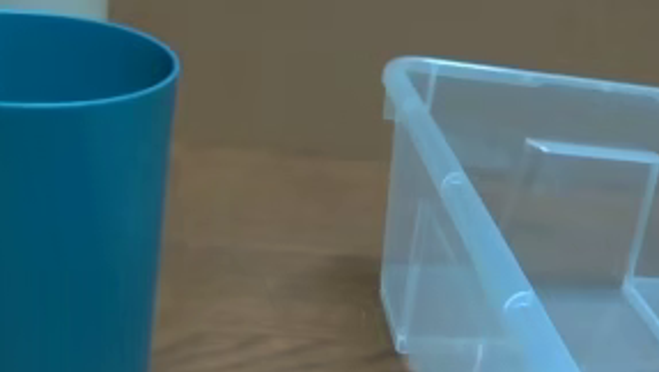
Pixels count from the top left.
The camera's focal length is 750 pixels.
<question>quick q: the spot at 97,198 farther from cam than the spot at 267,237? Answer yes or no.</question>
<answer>No.</answer>
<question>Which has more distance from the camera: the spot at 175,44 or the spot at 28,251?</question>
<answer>The spot at 175,44.</answer>
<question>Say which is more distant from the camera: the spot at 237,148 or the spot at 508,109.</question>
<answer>The spot at 237,148.</answer>
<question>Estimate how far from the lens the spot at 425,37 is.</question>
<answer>23.2 inches.</answer>
